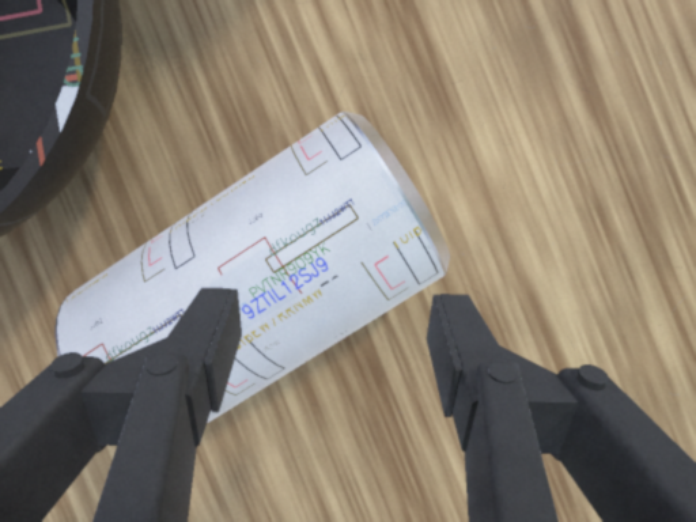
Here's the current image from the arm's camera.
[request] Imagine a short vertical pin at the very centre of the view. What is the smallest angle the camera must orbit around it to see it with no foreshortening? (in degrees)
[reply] ~85 degrees
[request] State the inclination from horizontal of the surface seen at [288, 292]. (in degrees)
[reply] ~18 degrees
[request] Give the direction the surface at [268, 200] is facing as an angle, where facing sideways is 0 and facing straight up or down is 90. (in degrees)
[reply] ~59 degrees
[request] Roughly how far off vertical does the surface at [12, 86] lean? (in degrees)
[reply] ~90 degrees
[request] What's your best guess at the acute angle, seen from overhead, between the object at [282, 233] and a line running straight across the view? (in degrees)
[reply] ~33 degrees
